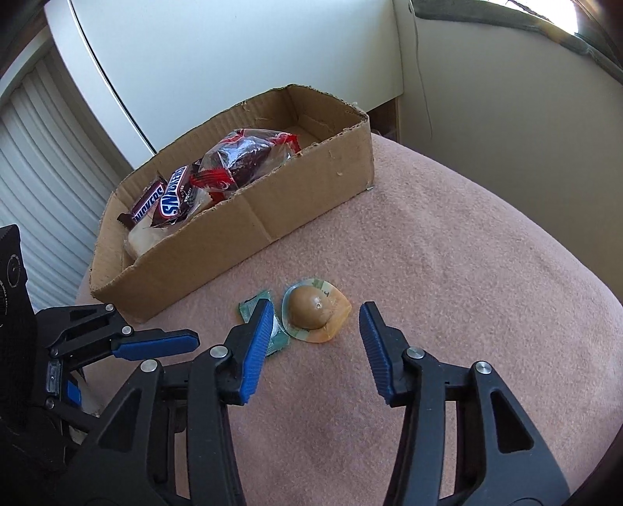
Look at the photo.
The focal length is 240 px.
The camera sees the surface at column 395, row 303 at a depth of 13.9 centimetres.
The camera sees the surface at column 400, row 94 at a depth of 55.0 centimetres.
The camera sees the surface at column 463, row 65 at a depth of 33.9 centimetres.
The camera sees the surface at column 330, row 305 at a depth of 14.2 centimetres.
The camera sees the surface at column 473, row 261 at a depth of 13.8 centimetres.
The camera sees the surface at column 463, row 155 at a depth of 51.2 centimetres.
